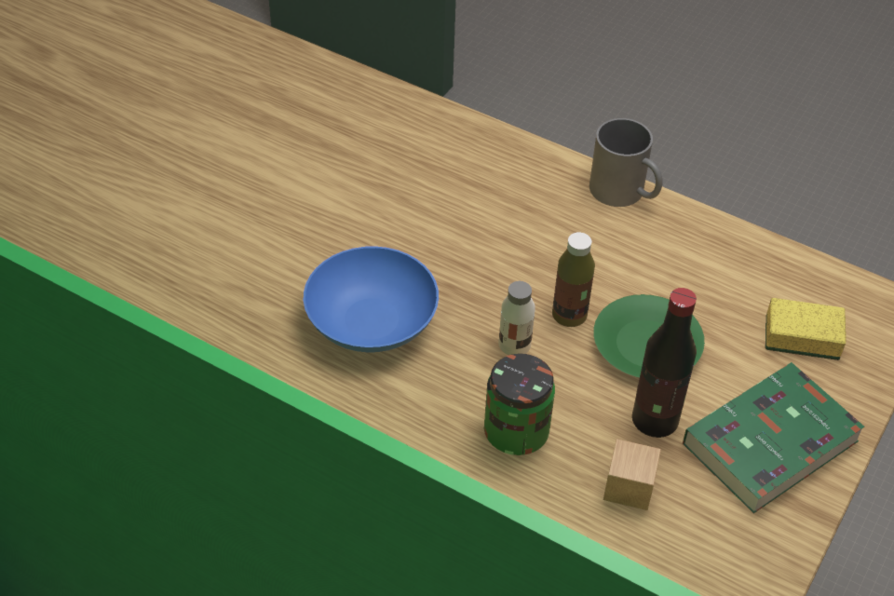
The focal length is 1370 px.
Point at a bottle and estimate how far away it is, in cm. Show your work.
Location: (574, 281)
Opposite edges: (556, 277), (592, 282)
Span in the image = √((592 − 556)² + (282 − 277)²) = 36 px
Actual span ≈ 4.7 cm
Depth = focal length × actual span ÷ span in the image = 1370 × 4.7 ÷ 36 = 178.9 cm
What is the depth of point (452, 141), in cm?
208.0
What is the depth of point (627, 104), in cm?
356.8
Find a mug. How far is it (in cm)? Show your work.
Location: (620, 170)
Opposite edges: (626, 118), (626, 206)
Span in the image = 206 − 118 = 88 px
Actual span ≈ 12.6 cm
Depth = focal length × actual span ÷ span in the image = 1370 × 12.6 ÷ 88 = 196.2 cm
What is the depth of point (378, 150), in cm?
206.2
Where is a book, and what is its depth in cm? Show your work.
Location: (772, 436)
Opposite edges: (744, 392), (803, 478)
Span in the image = √((803 − 744)² + (478 − 392)²) = 104 px
Actual span ≈ 13.1 cm
Depth = focal length × actual span ÷ span in the image = 1370 × 13.1 ÷ 104 = 172.6 cm
